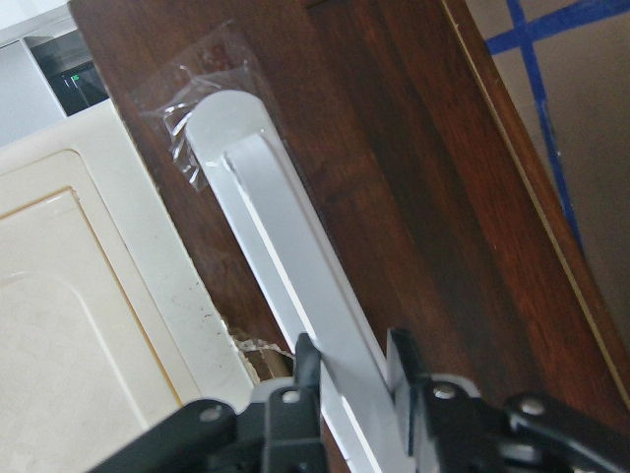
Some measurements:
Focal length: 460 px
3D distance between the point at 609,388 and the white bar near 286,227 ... 246 millimeters
